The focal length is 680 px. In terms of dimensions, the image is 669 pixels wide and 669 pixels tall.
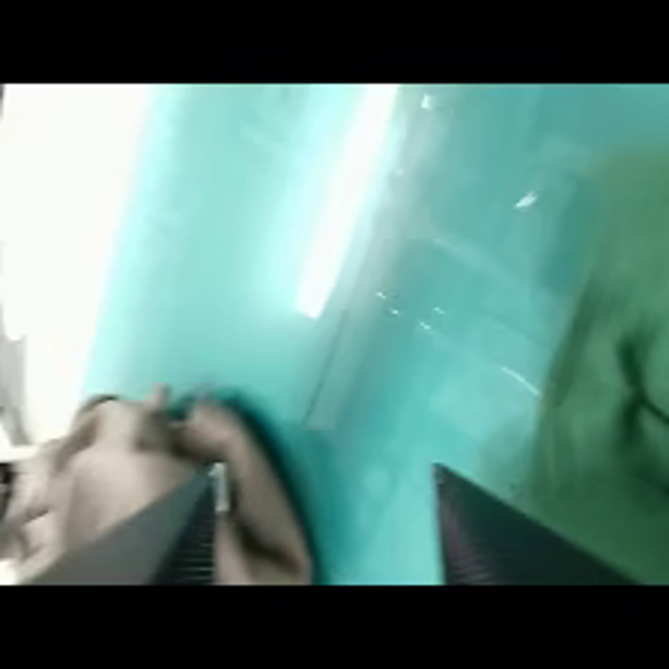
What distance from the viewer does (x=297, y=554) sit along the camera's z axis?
1.215 feet

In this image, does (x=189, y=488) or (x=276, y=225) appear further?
(x=276, y=225)

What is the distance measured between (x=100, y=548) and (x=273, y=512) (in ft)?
0.789

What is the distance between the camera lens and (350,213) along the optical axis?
1.172 feet

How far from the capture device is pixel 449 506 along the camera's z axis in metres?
0.171

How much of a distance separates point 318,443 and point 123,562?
248 millimetres

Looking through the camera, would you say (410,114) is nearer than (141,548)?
No

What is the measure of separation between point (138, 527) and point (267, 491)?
0.233 metres

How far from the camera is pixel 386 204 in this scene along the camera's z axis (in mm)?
338

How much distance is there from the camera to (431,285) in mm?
316

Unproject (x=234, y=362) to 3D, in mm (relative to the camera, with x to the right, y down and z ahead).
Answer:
(-36, -6, 440)

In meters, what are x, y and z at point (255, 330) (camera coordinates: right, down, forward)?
(-0.022, -0.026, 0.423)

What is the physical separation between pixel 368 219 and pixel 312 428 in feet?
0.386

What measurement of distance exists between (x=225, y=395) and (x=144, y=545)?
305 millimetres

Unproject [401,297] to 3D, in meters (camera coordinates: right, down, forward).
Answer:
(0.054, -0.036, 0.331)

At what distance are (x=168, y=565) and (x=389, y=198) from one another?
0.239m

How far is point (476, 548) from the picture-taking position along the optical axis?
15.3 cm

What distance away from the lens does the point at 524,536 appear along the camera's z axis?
0.144m

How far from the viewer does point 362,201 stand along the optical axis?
0.351 m

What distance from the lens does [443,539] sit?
0.592ft
